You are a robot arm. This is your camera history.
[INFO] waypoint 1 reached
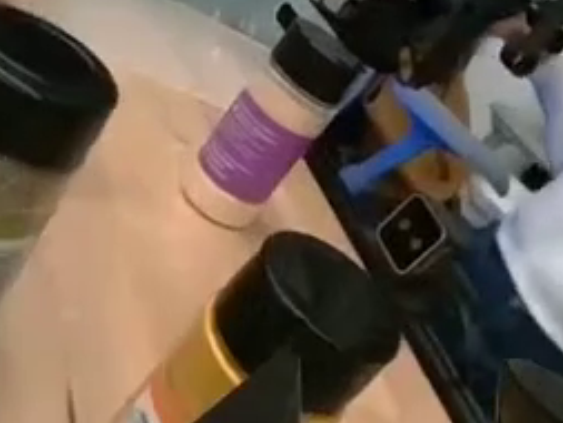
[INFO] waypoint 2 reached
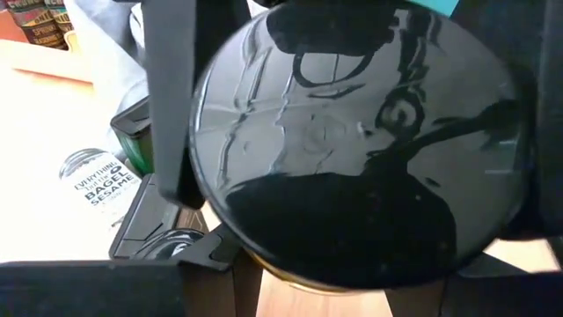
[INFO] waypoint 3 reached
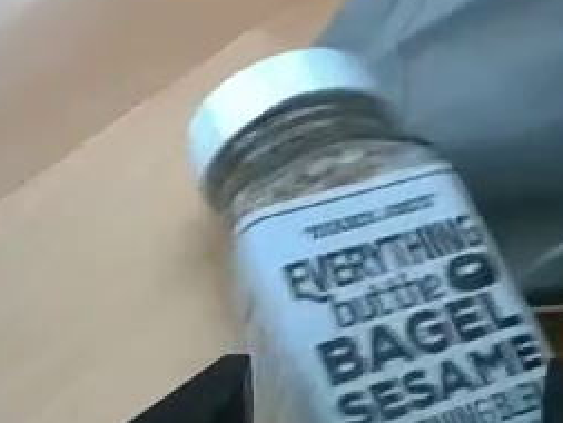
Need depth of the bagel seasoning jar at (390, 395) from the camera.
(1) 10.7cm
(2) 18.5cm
1

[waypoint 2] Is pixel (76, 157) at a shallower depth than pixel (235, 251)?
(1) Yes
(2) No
2

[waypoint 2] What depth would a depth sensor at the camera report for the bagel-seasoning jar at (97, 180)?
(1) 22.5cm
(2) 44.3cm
1

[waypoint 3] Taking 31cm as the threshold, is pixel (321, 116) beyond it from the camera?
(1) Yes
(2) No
2

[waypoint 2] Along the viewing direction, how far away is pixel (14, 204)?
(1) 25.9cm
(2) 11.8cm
1

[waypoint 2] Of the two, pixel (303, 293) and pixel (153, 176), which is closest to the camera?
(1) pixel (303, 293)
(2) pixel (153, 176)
2

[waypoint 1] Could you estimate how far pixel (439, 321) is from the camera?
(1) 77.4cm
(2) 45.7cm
2

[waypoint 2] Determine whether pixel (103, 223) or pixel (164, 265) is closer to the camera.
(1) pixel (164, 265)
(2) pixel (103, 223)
1

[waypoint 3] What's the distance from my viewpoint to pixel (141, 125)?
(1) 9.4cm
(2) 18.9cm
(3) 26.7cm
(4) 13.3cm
2

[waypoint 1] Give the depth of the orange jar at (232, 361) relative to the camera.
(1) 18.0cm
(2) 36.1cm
1

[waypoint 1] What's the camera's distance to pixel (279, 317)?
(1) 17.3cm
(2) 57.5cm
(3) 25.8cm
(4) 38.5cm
1

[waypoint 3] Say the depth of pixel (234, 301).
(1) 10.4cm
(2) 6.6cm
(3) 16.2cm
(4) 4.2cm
3

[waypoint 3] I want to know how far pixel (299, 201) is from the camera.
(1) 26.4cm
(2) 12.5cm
2

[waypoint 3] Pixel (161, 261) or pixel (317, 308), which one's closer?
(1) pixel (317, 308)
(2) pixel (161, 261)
1

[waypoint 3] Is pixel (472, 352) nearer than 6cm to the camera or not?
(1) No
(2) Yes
1

